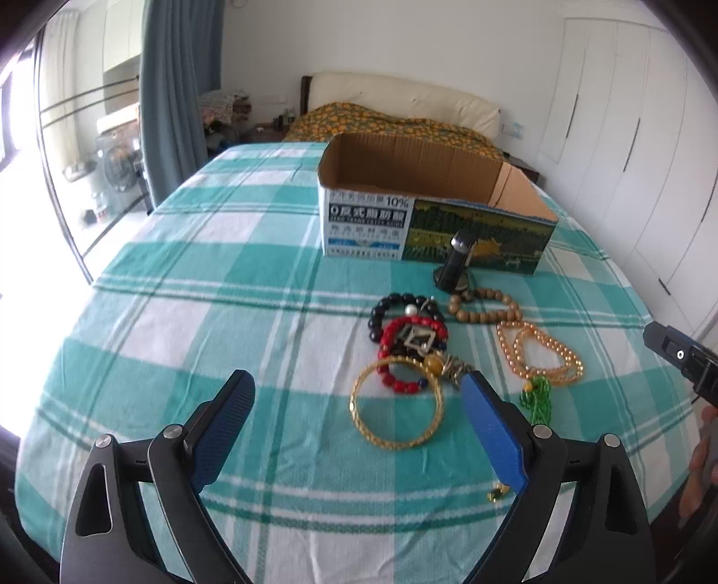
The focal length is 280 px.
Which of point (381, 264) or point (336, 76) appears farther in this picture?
point (336, 76)

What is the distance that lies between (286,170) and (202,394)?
0.446 m

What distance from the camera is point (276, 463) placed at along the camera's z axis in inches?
5.95

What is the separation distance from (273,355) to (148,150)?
69.24 inches

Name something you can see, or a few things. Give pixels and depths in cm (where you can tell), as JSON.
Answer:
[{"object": "watch", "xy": [456, 265], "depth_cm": 24.5}, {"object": "bedspread", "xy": [180, 315], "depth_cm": 22.6}, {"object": "gold bangle", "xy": [396, 403]}, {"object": "cardboard box", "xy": [431, 216], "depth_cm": 26.5}]

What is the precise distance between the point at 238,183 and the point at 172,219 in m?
0.146

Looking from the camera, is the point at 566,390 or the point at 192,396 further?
the point at 566,390

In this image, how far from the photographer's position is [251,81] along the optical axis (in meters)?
1.791

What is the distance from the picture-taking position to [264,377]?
0.196 metres

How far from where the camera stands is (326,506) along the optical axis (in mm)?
134

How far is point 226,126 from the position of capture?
175.5 centimetres

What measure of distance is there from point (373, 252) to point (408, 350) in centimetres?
12.9

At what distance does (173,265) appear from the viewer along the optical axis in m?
0.275

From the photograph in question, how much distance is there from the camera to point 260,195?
1.326 feet

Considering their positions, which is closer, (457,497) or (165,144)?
(457,497)

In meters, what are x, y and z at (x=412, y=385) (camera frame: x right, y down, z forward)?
(0.041, 0.065, 0.195)

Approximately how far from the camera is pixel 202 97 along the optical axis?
163.8 cm

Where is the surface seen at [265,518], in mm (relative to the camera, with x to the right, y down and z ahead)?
(-55, 135, 123)
